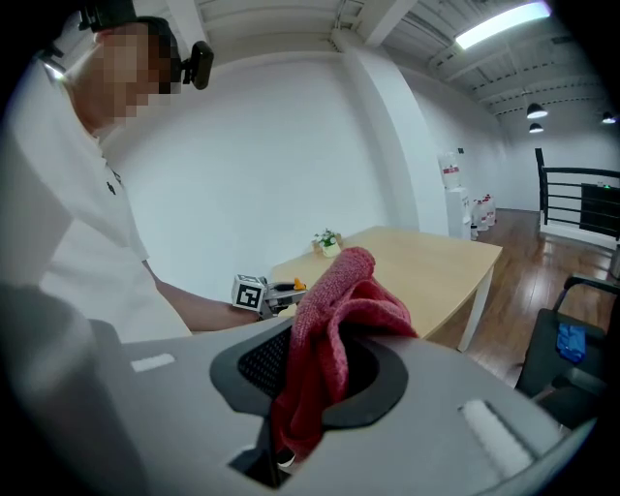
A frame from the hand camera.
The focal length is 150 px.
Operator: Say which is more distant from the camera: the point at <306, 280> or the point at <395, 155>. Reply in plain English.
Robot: The more distant is the point at <395, 155>.
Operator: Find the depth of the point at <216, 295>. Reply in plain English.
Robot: The point at <216, 295> sits about 43.5 inches away.
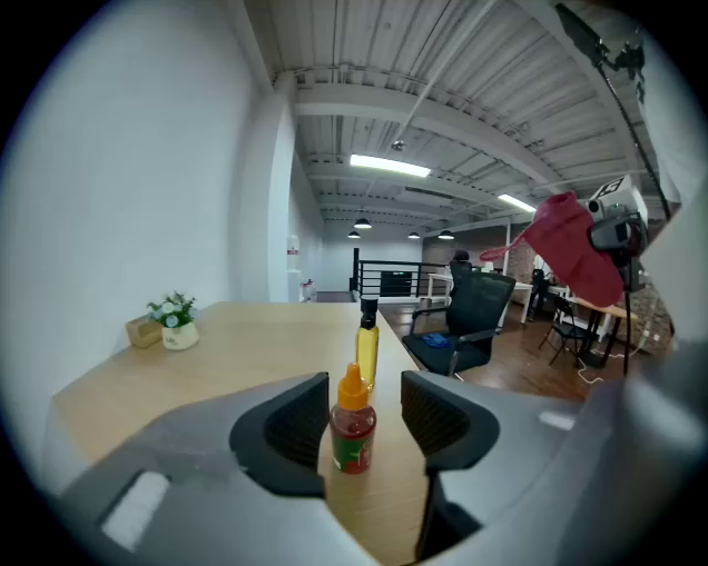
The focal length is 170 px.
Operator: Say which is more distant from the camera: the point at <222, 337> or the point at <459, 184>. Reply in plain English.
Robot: The more distant is the point at <459, 184>.
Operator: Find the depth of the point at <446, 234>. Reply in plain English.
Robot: The point at <446, 234> sits about 174.6 inches away.
